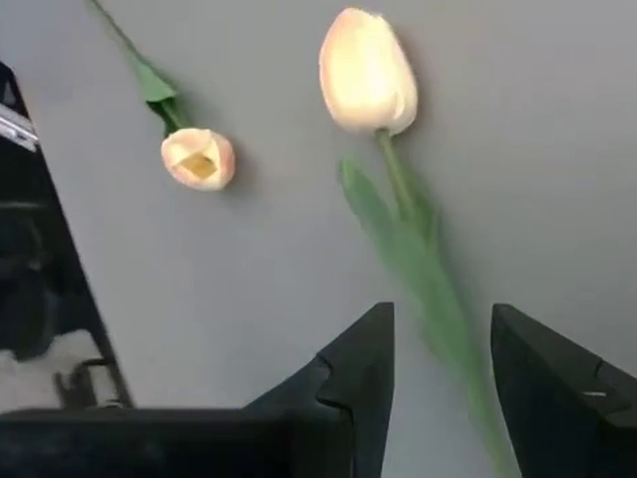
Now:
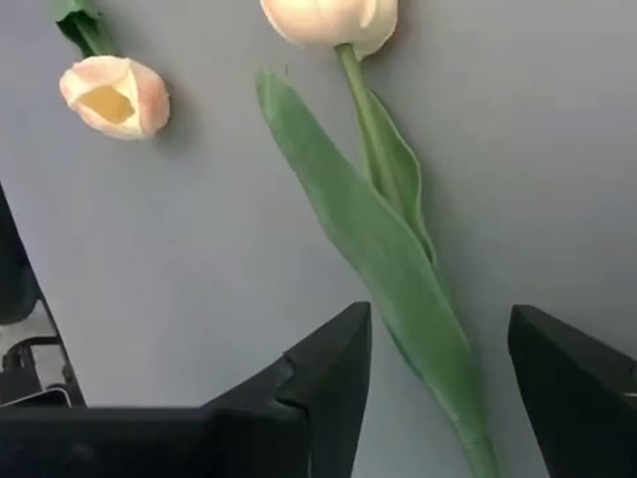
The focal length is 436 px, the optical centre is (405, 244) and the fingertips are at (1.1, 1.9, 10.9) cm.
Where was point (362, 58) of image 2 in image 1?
[393, 135]
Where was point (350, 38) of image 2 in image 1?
[386, 124]
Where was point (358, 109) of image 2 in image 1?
[391, 174]
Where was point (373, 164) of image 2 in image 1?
[401, 208]
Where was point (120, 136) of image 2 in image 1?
[202, 188]
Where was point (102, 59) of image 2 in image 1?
[190, 131]
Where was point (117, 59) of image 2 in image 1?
[201, 131]
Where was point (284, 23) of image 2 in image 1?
[341, 116]
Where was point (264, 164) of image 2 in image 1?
[315, 207]
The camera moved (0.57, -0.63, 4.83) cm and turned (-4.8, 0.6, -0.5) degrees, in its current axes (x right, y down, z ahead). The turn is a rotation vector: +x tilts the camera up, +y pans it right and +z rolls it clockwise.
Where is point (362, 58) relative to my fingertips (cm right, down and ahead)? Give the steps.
Match in image 1: (393, 135)
Lens distortion: small
Corrected for the turn = (393, 135) rotated by (4.8, -0.6, 0.5) degrees = (389, 95)
Shift in y = 95 - 58 = 37 px
Pixels from centre = 95 - 244 = -149 px
Depth = (focal length · move down - pixels from centre · move ahead) / shift = (436 · (-0.63) - (-149) · 4.83) / 37 = (-274.68 - (-719.67)) / 37 = 444.99 / 37 = 12.0 cm
Right of the camera = (x - centre x) · depth / focal length = (362 - 405) · 12.0 / 436 = -1.2 cm
Down from the camera = (y - centre y) · depth / focal length = (58 - 244) · 12.0 / 436 = -5.1 cm
From the fingertips = (right, down, depth) - fingertips = (-1.2, -5.1, 12.0) - (1.1, 1.9, 10.9) = (-2.3, -7.0, 1.1) cm
Is that point where the fingertips would close? no
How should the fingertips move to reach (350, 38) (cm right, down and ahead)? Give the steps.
Match in image 1: (386, 124)
Lens distortion: small
Corrected for the turn = (386, 124) rotated by (4.8, -0.6, 0.5) degrees = (382, 83)
Shift in y = 83 - 38 = 45 px
Pixels from centre = 83 - 244 = -161 px
Depth = (focal length · move down - pixels from centre · move ahead) / shift = (436 · (-0.63) - (-161) · 4.83) / 45 = (-274.68 - (-777.63)) / 45 = 502.95 / 45 = 11.2 cm
Right of the camera = (x - centre x) · depth / focal length = (350 - 405) · 11.2 / 436 = -1.4 cm
Down from the camera = (y - centre y) · depth / focal length = (38 - 244) · 11.2 / 436 = -5.3 cm
From the fingertips = (right, down, depth) - fingertips = (-1.4, -5.3, 11.2) - (1.1, 1.9, 10.9) = (-2.5, -7.2, 0.3) cm
Is that point where the fingertips would close? no
